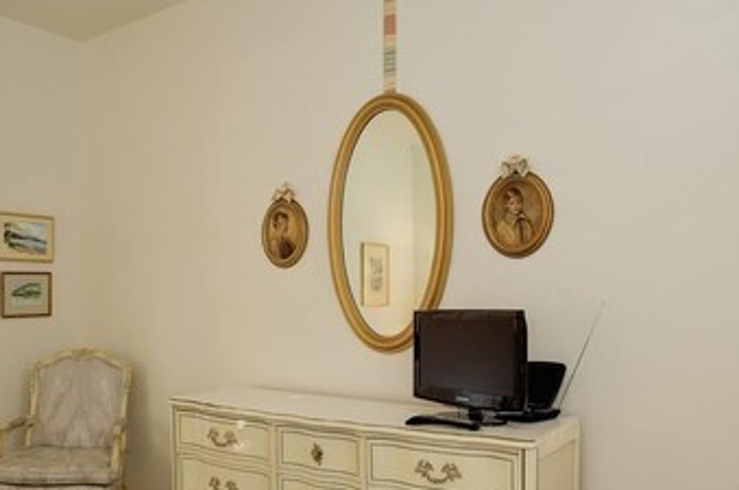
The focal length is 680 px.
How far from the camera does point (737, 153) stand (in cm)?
234

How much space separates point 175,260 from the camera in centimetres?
374

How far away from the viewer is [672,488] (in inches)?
92.9

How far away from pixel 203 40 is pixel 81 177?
1264mm

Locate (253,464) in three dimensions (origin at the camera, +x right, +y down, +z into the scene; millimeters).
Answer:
(-468, 887, 2632)

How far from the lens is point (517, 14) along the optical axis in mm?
2759

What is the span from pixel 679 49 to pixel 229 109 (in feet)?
6.88

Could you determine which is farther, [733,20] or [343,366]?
[343,366]

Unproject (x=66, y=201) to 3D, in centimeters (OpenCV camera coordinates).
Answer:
(-190, -27, 413)

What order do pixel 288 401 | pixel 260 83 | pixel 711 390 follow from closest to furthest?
pixel 711 390 → pixel 288 401 → pixel 260 83

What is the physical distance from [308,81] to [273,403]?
5.02 ft

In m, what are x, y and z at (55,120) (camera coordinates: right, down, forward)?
(-1.94, -0.76, 4.11)

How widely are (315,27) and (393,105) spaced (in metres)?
0.63

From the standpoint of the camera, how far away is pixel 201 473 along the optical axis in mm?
2795

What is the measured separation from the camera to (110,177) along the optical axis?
13.4ft

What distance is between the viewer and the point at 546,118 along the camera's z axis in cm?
267

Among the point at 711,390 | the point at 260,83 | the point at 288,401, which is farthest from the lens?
the point at 260,83

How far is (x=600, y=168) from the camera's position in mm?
2553

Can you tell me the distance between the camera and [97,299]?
409 cm

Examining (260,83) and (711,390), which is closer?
(711,390)

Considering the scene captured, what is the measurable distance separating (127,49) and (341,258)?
202cm

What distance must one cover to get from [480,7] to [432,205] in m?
0.80

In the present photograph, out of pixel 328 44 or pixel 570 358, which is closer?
pixel 570 358
